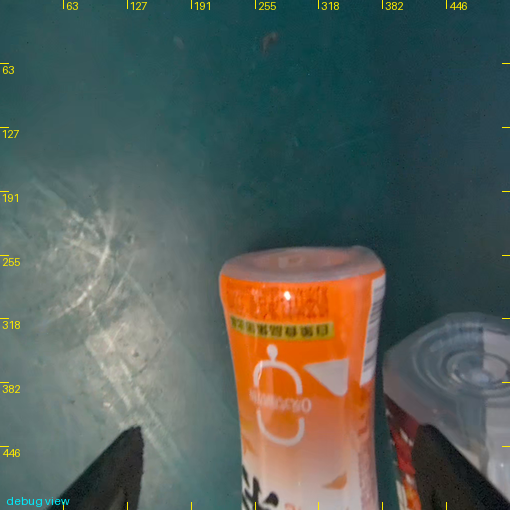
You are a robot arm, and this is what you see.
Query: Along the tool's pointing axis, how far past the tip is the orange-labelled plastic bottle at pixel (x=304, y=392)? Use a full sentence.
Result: The forward offset of the orange-labelled plastic bottle at pixel (x=304, y=392) from the gripper's fingertips along the tool axis is 1.2 cm.
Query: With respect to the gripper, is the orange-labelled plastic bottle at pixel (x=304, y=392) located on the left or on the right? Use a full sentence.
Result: To bring the tool in line with the orange-labelled plastic bottle at pixel (x=304, y=392), nudge it right.
